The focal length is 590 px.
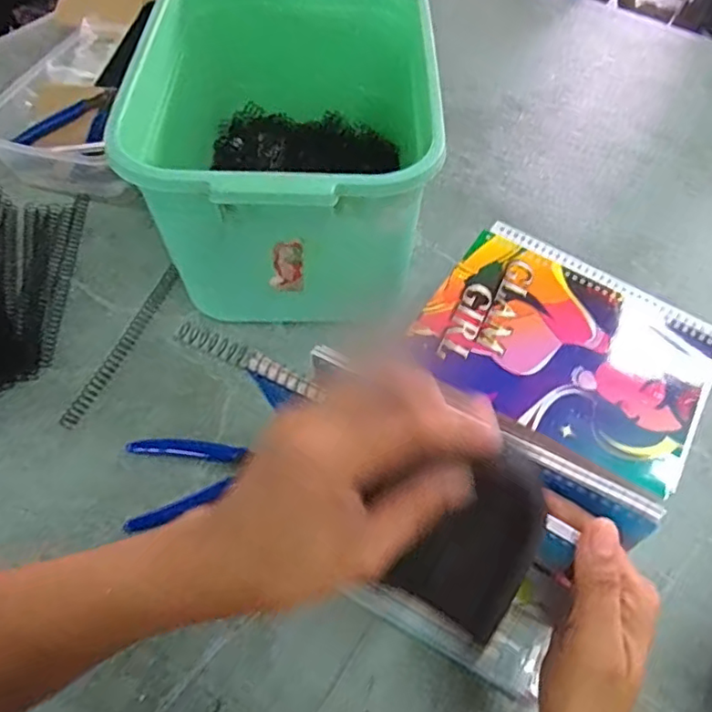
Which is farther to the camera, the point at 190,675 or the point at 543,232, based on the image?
the point at 543,232

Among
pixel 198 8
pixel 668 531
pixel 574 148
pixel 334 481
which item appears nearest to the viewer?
pixel 334 481

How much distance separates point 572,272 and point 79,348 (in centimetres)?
42.9

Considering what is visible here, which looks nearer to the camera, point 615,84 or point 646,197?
point 646,197

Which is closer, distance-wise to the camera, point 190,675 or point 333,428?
point 333,428

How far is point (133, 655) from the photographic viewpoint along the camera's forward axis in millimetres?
424

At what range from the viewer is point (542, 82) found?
2.666ft

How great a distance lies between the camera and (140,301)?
0.571 meters

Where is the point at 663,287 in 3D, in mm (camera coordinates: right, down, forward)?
(322, -72, 587)

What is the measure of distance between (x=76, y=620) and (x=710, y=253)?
67.2 cm

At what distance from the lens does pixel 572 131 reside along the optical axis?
0.744m

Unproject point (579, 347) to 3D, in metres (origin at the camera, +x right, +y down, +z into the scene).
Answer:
(0.161, -0.006, 0.410)

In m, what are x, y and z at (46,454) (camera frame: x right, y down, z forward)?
(-0.242, 0.077, 0.502)

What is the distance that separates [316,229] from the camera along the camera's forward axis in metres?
0.449

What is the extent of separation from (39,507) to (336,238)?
1.002ft

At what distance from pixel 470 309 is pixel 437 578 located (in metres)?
0.211

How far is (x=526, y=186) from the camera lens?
0.678 m

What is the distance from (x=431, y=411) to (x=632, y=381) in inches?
9.41

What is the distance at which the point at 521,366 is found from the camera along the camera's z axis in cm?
40.2

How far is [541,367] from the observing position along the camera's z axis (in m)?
0.401

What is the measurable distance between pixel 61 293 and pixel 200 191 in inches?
10.17

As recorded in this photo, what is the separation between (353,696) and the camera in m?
0.399

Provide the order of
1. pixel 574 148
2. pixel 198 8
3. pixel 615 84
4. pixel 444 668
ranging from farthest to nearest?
pixel 615 84
pixel 574 148
pixel 198 8
pixel 444 668
